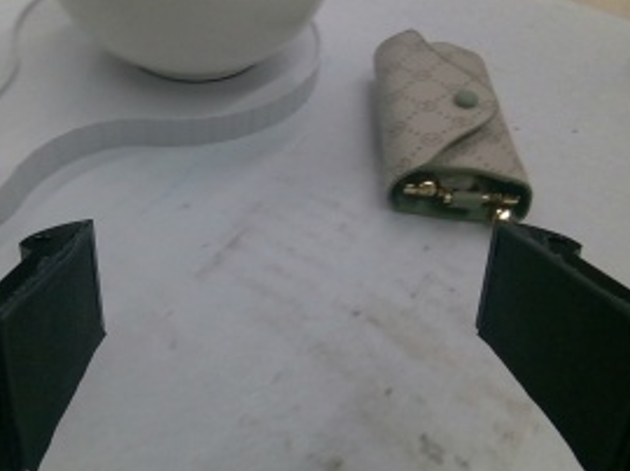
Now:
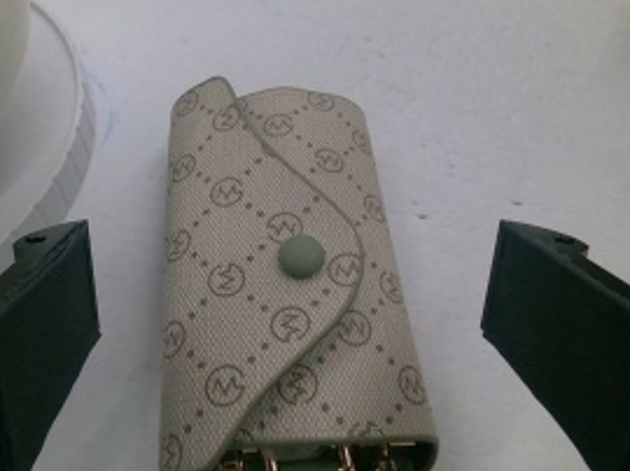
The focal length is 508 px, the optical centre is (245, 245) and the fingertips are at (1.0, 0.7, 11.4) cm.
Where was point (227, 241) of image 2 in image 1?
[424, 93]
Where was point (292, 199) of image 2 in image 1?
[459, 79]
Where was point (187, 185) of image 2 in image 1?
[397, 73]
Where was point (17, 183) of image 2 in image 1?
[278, 79]
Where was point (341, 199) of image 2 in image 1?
[480, 89]
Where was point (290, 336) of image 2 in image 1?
[462, 126]
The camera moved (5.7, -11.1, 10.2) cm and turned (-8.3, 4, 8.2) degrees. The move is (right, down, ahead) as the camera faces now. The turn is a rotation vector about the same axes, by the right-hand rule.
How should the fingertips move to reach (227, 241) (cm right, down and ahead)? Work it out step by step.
Match in image 1: (424, 93)
Lens distortion: small
Corrected for the turn = (424, 93) rotated by (8.3, -4, -8.2) degrees = (365, -10)
Disparity in y = -10 − 241 = -251 px
Pixels from centre = -10 − 245 = -255 px
Depth = (focal length × move down − pixels from centre × move ahead) ÷ disparity = (508 × (-11.1) − (-255) × 10.2) ÷ (-251) = (-5638.8 − (-2601)) ÷ (-251) = -3037.8 ÷ (-251) = 12.1 cm
Right of the camera = (x − centre x) × depth ÷ focal length = (227 − 245) × 12.1 ÷ 508 = -0.4 cm
Down from the camera = (y − centre y) × depth ÷ focal length = (241 − 245) × 12.1 ÷ 508 = -0.1 cm
From the fingertips = (right, down, depth) − fingertips = (-0.4, -0.1, 12.1) − (1.0, 0.7, 11.4) = (-1.4, -0.8, 0.7) cm
If I closed now, would that point be between the fingertips? maybe
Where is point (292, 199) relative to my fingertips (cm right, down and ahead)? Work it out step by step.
Match in image 1: (459, 79)
Lens distortion: small
Corrected for the turn = (459, 79) rotated by (8.3, -4, -8.2) degrees = (399, -30)
Disparity in y = -30 − 199 = -229 px
Pixels from centre = -30 − 245 = -275 px
Depth = (focal length × move down − pixels from centre × move ahead) ÷ disparity = (508 × (-11.1) − (-275) × 10.2) ÷ (-229) = (-5638.8 − (-2805)) ÷ (-229) = -2833.8 ÷ (-229) = 12.4 cm
Right of the camera = (x − centre x) × depth ÷ focal length = (292 − 245) × 12.4 ÷ 508 = 1.1 cm
Down from the camera = (y − centre y) × depth ÷ focal length = (199 − 245) × 12.4 ÷ 508 = -1.1 cm
From the fingertips = (right, down, depth) − fingertips = (1.1, -1.1, 12.4) − (1.0, 0.7, 11.4) = (0.1, -1.8, 1.0) cm
If I closed now, would that point be between the fingertips? no
